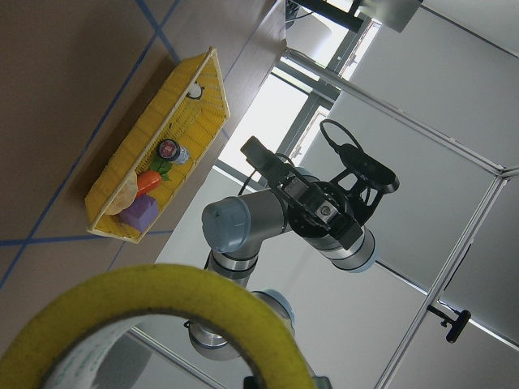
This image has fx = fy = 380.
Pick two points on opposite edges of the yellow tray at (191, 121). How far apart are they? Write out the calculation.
Physical span ≈ 39.9 cm
Edges: (102, 235), (219, 67)
Span in pixels = √((219 - 102)² + (235 - 67)²) = 205 px
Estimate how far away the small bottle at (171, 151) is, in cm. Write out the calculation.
Physical span ≈ 7.9 cm
Edges: (158, 144), (187, 159)
Span in pixels = √((187 - 158)² + (159 - 144)²) = 33 px
Distance = focal length · physical span / span in pixels = 380 · 7.9 / 33 = 91.0 cm
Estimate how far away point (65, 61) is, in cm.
47.0
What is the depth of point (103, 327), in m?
0.130
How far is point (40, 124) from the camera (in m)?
0.494
